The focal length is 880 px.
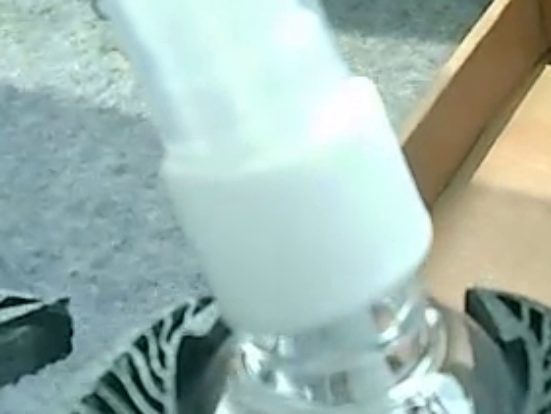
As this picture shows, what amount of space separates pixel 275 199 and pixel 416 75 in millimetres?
275

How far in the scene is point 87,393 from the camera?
0.10 m

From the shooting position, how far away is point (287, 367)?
105 mm

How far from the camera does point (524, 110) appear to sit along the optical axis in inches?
13.01

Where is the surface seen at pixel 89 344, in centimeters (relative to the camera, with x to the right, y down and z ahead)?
(-6.3, 4.7, 32.1)

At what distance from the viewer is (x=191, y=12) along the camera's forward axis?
0.304ft

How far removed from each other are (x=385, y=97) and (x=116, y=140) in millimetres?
114

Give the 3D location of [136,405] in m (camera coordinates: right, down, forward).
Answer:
(-0.014, 0.021, 0.098)

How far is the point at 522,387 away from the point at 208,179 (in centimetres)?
4.4

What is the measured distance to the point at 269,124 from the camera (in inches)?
3.77

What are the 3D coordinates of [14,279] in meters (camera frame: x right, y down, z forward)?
(-0.096, 0.026, 0.349)

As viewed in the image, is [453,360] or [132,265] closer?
[453,360]

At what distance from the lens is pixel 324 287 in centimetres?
10.1

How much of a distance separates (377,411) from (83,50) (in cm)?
35.3

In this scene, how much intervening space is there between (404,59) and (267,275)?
282 millimetres

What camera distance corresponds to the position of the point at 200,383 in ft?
0.35

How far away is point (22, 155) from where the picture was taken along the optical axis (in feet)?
1.28

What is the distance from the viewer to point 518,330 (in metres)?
0.11

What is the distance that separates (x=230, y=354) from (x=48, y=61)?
34.2 cm
